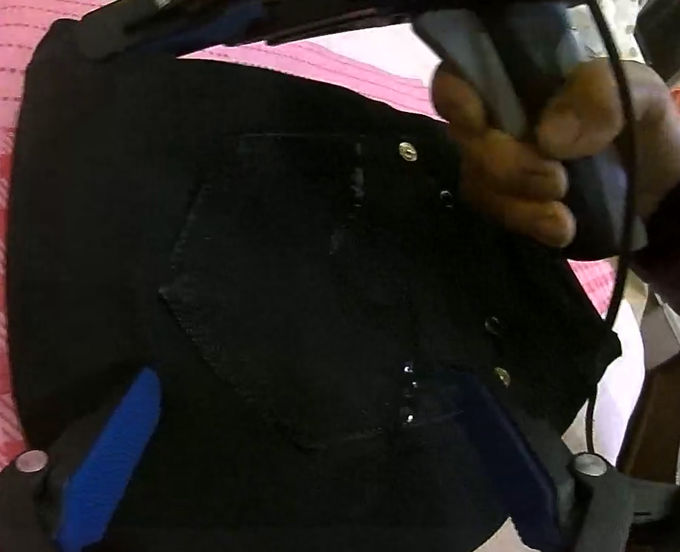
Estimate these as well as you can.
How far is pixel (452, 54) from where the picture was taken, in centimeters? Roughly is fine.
12 centimeters

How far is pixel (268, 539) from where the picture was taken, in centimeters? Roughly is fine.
11 centimeters

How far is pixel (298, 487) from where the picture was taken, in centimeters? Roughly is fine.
12 centimeters

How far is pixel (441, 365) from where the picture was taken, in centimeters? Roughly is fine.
18 centimeters

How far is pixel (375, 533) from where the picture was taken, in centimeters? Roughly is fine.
13 centimeters

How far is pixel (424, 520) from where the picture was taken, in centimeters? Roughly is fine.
14 centimeters

